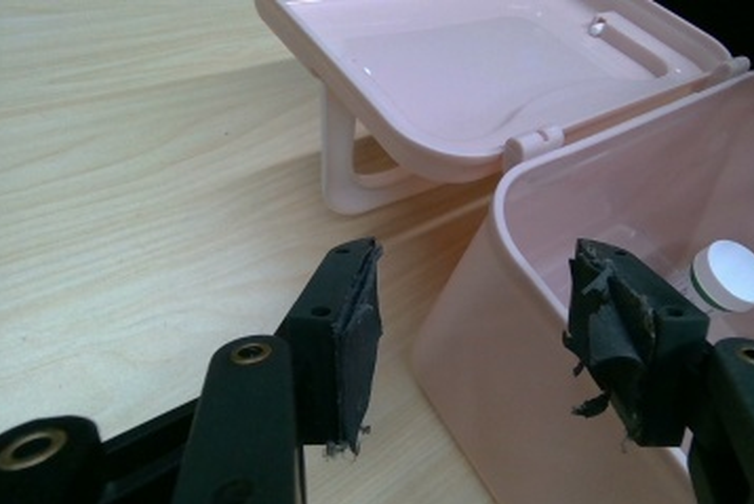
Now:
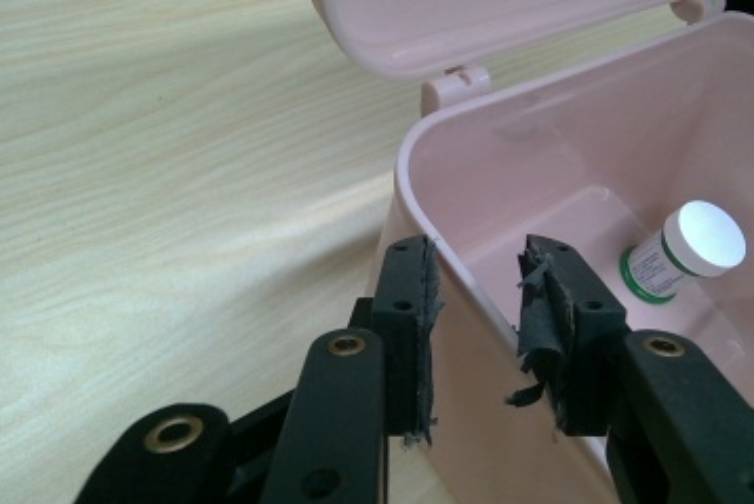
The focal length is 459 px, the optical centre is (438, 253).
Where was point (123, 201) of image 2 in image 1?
[193, 228]
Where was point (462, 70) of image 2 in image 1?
[541, 129]
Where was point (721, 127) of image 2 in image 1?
[745, 173]
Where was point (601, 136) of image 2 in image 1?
[635, 178]
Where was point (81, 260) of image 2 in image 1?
[157, 282]
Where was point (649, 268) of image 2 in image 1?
hidden
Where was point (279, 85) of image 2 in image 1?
hidden
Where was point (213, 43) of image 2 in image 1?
[272, 84]
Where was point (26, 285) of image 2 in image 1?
[109, 304]
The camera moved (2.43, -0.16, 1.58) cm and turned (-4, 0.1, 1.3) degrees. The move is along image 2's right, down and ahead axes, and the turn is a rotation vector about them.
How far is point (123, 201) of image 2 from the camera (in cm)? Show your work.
Match in image 1: (193, 228)
Lens distortion: small
Without the rotation = (193, 228) rotated by (4, -0.1, -1.3) degrees = (190, 201)
Disparity in x = 190 − 123 = 67 px
Pixels from centre = 190 − 438 = -248 px
Depth = (focal length × move right − pixels from centre × move ahead) ÷ disparity = (459 × 2.43 − (-248) × 1.58) ÷ 67 = (1115.37 − (-391.84)) ÷ 67 = 1507.21 ÷ 67 = 22.5 cm
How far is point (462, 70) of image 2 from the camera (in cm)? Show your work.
Match in image 1: (541, 129)
Lens distortion: small
Without the rotation = (541, 129) rotated by (4, -0.1, -1.3) degrees = (539, 92)
Disparity in x = 539 − 462 = 77 px
Pixels from centre = 539 − 438 = 101 px
Depth = (focal length × move right − pixels from centre × move ahead) ÷ disparity = (459 × 2.43 − 101 × 1.58) ÷ 77 = (1115.37 − 159.58) ÷ 77 = 955.79 ÷ 77 = 12.4 cm
